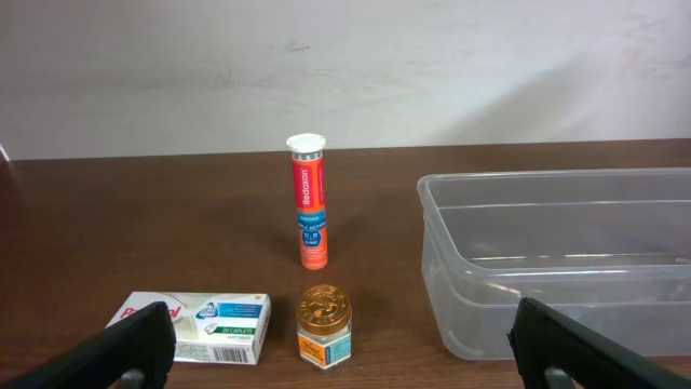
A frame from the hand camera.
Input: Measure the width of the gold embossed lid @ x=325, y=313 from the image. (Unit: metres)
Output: 0.04 metres.
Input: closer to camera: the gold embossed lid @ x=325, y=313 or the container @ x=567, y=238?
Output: The gold embossed lid.
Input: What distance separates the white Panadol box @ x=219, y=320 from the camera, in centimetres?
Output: 27 centimetres.
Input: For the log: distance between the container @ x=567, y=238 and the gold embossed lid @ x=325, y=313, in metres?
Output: 0.27 metres.
